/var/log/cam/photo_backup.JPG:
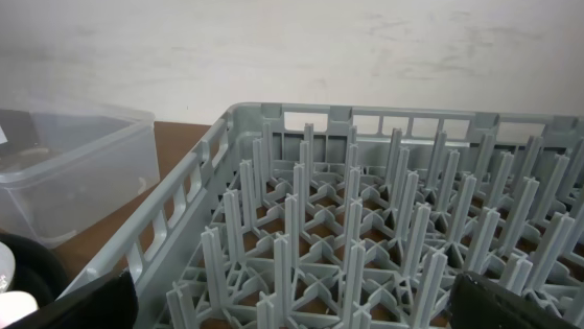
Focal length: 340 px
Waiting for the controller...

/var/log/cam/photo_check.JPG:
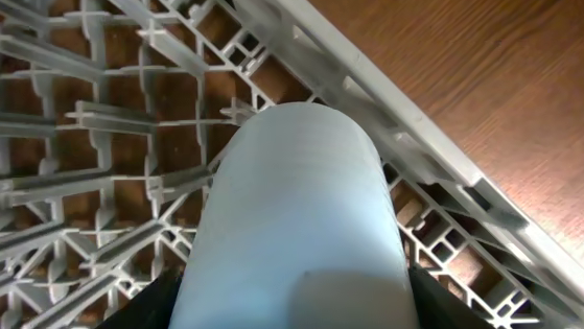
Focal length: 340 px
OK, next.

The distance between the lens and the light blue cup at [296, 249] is 7.3cm.
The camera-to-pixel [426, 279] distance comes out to 9.0cm.
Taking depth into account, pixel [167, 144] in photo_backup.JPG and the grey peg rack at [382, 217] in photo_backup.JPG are 39.5cm apart.
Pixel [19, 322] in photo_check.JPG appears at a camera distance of 25.0cm.
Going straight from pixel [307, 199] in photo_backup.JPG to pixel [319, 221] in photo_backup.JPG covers 3.9cm.
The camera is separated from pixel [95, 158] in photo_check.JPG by 24.4cm.
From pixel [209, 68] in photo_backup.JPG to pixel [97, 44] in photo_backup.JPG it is 22.6cm.
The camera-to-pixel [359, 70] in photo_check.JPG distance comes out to 14.6cm.
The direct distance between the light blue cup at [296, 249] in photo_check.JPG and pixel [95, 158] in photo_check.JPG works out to 22.4cm.
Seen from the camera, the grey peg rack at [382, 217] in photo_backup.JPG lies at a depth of 38.5cm.
